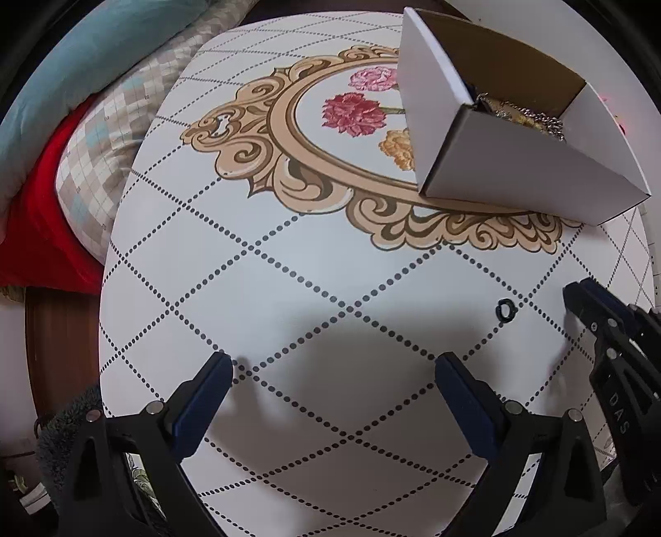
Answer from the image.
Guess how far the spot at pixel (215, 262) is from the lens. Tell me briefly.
In this image, the depth of the spot at pixel (215, 262) is roughly 13.3 centimeters.

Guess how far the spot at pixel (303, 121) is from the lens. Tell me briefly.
In this image, the depth of the spot at pixel (303, 121) is roughly 14.7 centimeters.

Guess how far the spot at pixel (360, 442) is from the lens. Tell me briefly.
In this image, the depth of the spot at pixel (360, 442) is roughly 11.2 centimeters.

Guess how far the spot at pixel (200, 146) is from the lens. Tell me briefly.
In this image, the depth of the spot at pixel (200, 146) is roughly 14.9 centimeters.

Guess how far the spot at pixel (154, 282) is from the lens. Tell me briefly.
In this image, the depth of the spot at pixel (154, 282) is roughly 13.3 centimeters.

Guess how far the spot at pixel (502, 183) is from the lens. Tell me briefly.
In this image, the depth of the spot at pixel (502, 183) is roughly 10.3 centimeters.

